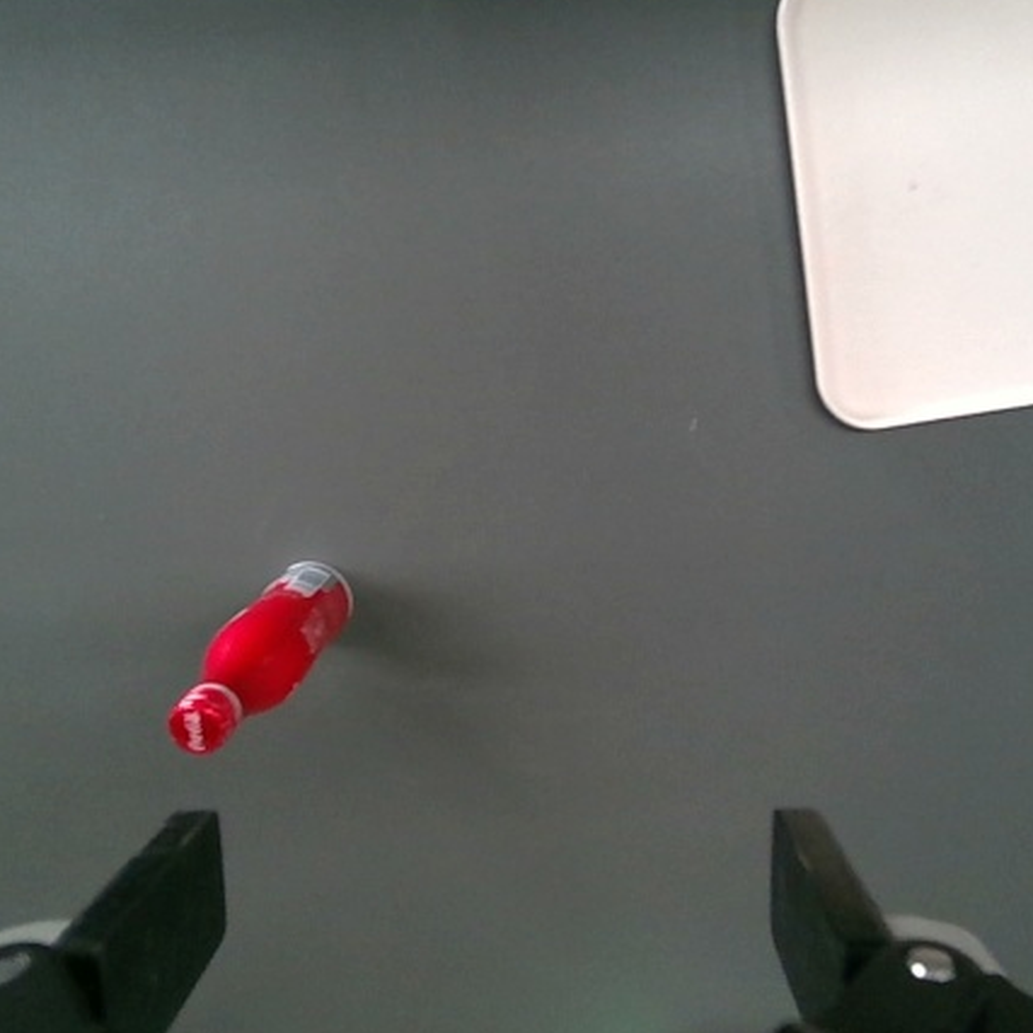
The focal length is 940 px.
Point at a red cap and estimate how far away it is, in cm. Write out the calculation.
Position in the image: (209, 712)
Edges: (183, 696), (226, 739)
Size in pixels = √((226 - 183)² + (739 - 696)²) = 61 px
Physical size ≈ 2.8 cm
Depth = focal length · physical size / size in pixels = 940 · 2.8 / 61 = 43.1 cm
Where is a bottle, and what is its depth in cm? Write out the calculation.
Position in the image: (262, 651)
Edges: (225, 625), (292, 692)
Size in pixels = √((292 - 225)² + (692 - 625)²) = 95 px
Physical size ≈ 5.0 cm
Depth = focal length · physical size / size in pixels = 940 · 5.0 / 95 = 49.5 cm
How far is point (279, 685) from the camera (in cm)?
47.8
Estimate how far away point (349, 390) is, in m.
0.58
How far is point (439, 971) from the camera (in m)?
0.67
